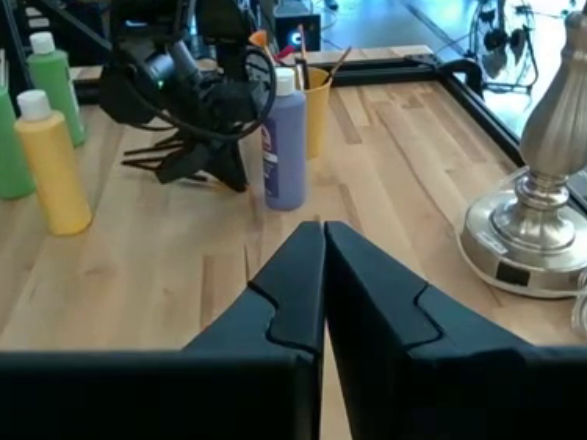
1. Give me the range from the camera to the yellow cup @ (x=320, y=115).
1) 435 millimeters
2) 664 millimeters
2) 664 millimeters
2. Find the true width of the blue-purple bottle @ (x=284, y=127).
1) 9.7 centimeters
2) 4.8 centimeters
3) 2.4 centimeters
2) 4.8 centimeters
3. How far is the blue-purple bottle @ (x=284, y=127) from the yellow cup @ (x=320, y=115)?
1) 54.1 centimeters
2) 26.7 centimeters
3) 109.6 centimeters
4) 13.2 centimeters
4) 13.2 centimeters
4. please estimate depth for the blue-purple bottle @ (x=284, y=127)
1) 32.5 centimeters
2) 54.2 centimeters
2) 54.2 centimeters
